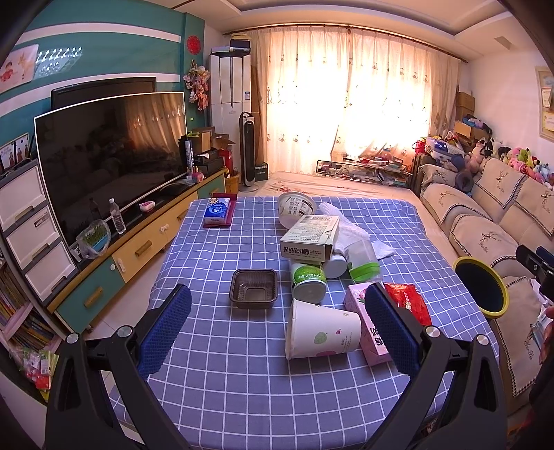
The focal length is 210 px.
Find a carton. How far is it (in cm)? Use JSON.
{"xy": [310, 239], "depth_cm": 31.9}
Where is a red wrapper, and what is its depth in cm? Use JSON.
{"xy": [407, 296], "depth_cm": 28.9}
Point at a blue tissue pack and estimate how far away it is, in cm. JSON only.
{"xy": [216, 213], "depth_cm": 51.3}
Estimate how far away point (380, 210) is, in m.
0.567
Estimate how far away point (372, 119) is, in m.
2.375
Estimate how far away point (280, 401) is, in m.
0.190
